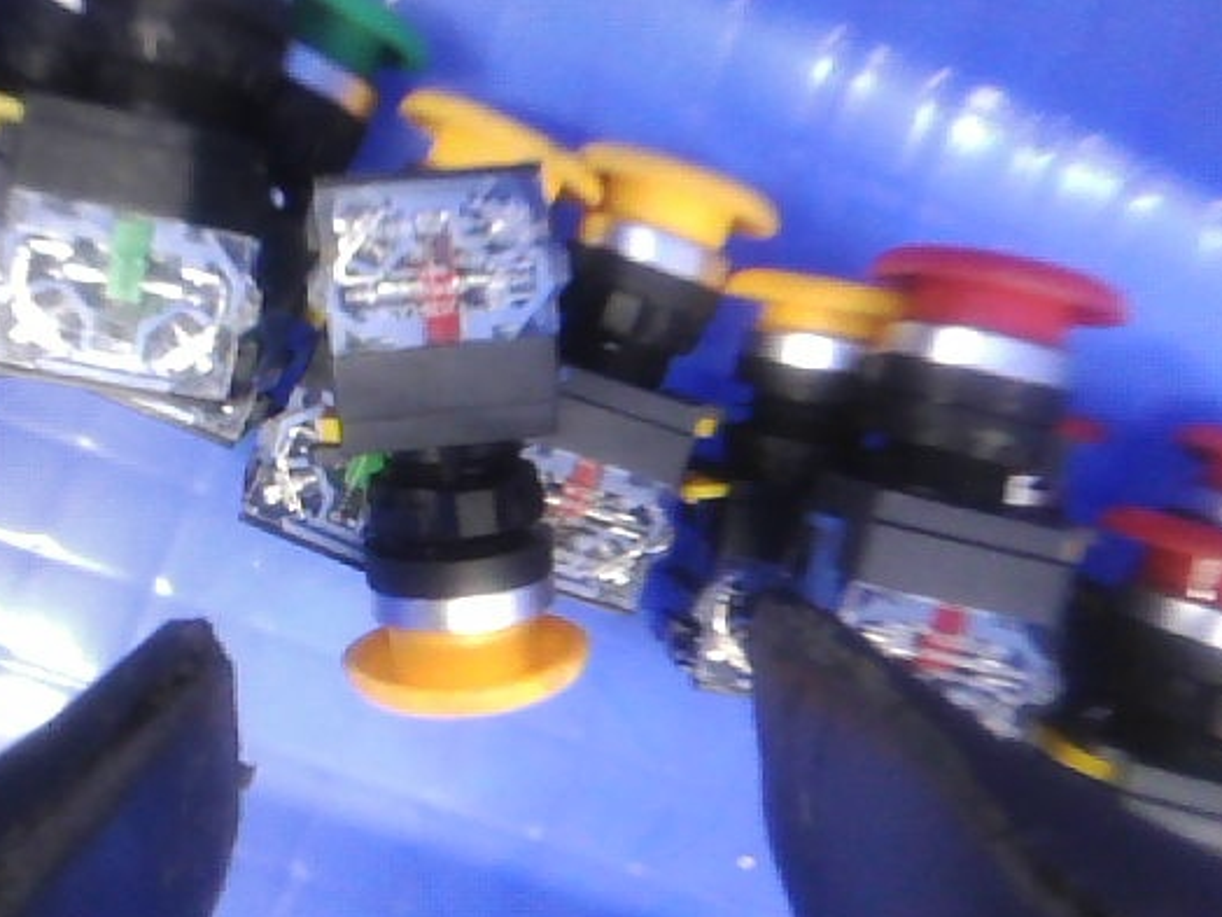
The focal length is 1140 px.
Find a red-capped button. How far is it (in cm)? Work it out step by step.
Pixel: (992, 292)
Endpoints: (991, 330), (1006, 254)
Size in the image = √((1006 − 991)² + (330 − 254)²) = 77 px
Physical size ≈ 1.1 cm
Distance from the camera = focal length × physical size / size in the image = 1140 × 1.1 / 77 = 16.3 cm
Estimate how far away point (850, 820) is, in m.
0.097
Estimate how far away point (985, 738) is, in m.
0.088
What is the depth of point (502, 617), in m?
0.167
